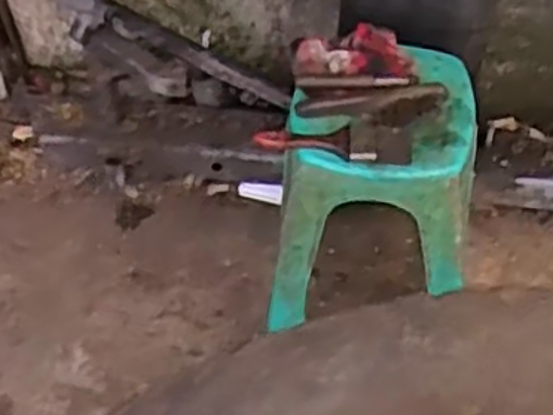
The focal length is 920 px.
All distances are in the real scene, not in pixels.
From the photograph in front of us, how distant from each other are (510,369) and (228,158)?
1.299 metres

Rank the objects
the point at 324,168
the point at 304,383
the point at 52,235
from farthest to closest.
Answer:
the point at 52,235
the point at 324,168
the point at 304,383

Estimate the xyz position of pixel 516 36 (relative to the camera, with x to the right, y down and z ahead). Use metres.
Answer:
(0.424, -0.302, 1.628)

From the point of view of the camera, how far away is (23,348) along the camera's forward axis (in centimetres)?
153.4

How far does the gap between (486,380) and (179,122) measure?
1315 millimetres

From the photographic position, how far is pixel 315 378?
1.202 feet

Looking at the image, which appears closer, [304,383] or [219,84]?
[304,383]

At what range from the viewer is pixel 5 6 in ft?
5.520

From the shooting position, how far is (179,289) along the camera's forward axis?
159.6cm

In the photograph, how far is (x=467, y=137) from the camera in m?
1.179

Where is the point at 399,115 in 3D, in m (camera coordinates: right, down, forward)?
(0.163, -0.122, 1.228)

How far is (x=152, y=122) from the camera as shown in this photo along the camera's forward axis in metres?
1.624

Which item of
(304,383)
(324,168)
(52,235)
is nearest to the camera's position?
(304,383)

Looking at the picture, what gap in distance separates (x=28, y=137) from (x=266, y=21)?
0.488 m

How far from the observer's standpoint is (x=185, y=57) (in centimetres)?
154.3

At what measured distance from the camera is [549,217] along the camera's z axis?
1.692m

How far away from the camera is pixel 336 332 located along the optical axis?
1.275 ft

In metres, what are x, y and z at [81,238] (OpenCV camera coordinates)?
(-0.338, 0.055, 1.631)

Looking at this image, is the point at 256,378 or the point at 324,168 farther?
the point at 324,168

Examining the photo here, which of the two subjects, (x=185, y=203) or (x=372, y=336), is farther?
(x=185, y=203)

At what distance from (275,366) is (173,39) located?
120.0 cm

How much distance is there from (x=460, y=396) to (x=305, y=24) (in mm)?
1354

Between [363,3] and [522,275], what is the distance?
22.10 inches
